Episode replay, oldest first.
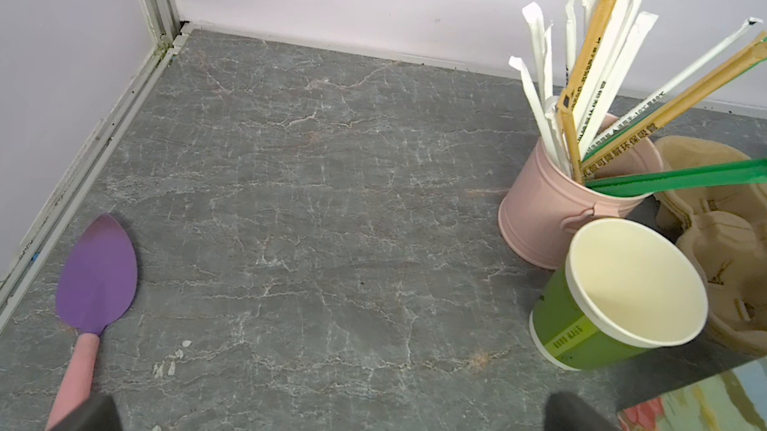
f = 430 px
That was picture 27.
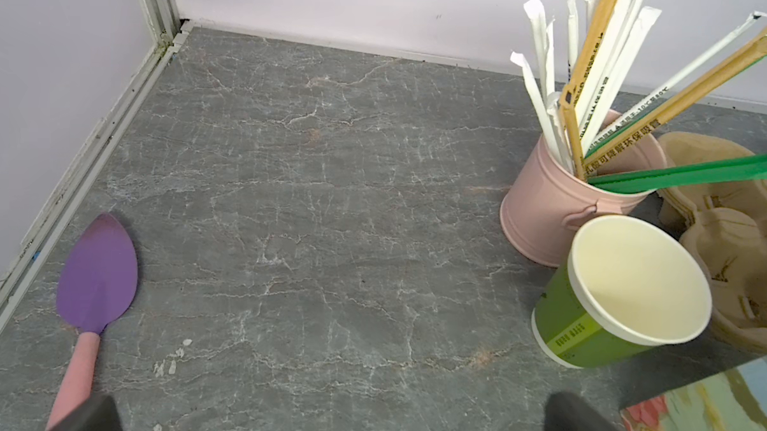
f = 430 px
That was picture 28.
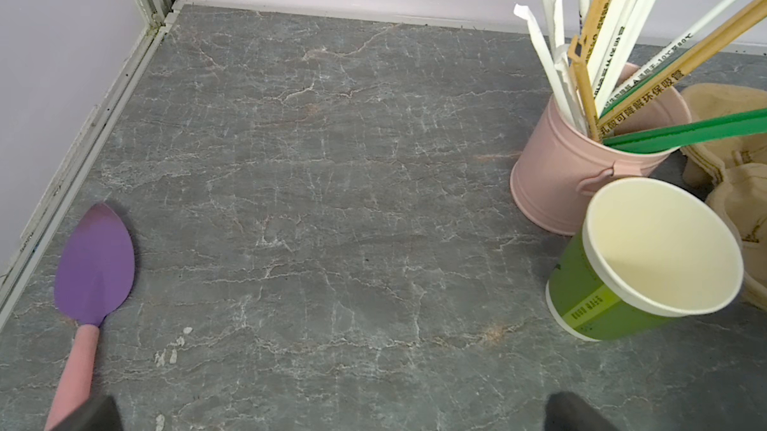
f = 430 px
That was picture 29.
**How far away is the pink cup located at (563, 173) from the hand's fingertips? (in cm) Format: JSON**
{"estimate_cm": 32.2}

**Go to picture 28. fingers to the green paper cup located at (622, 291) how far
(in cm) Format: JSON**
{"estimate_cm": 35.4}

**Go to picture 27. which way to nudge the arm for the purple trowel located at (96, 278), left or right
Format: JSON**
{"estimate": "left"}

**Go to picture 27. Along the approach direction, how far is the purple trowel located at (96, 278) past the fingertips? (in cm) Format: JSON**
{"estimate_cm": 26.2}

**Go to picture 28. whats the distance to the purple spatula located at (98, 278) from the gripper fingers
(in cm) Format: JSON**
{"estimate_cm": 37.3}

